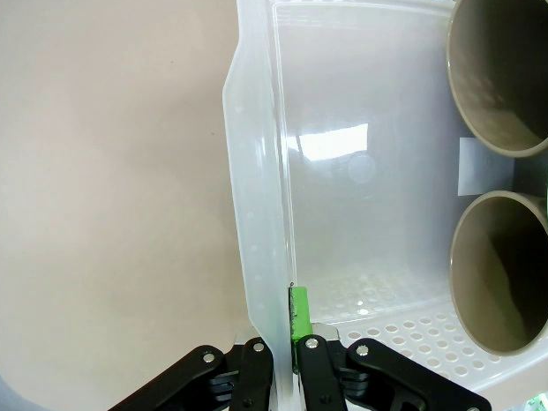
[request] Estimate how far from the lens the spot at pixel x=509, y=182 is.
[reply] 18.7 centimeters
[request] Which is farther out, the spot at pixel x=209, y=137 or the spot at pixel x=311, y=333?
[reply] the spot at pixel x=209, y=137
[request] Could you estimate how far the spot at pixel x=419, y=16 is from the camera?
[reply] 15.9 centimeters
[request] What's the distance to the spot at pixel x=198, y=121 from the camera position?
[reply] 18.6 centimeters
